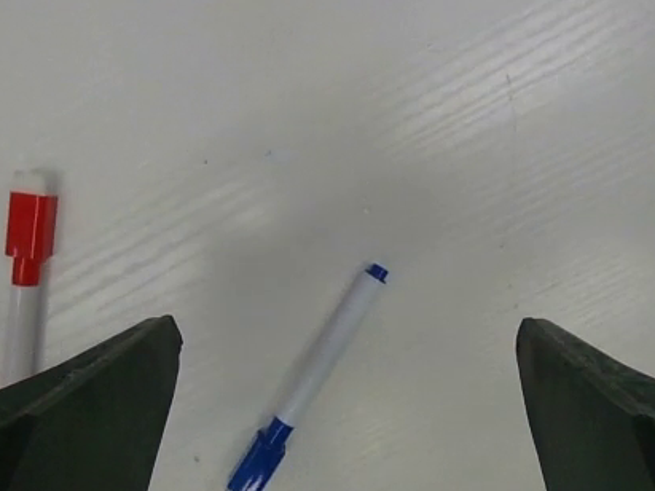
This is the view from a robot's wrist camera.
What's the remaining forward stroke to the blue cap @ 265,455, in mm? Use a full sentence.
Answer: Counting only the direction the gripper points, the blue cap @ 265,455 is ahead of the jaw tips by 11 mm.
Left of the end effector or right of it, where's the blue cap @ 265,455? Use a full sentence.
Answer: For alignment with the blue cap @ 265,455, the direction of travel is left.
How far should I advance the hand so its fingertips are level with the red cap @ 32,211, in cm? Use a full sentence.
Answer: The approach-axis offset between the TCP and the red cap @ 32,211 is 7.2 cm.
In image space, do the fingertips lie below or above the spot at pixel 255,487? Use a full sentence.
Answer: In the picture, the fingertips are above the spot at pixel 255,487.
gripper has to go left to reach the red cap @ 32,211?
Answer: yes
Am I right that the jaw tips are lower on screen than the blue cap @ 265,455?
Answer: No.
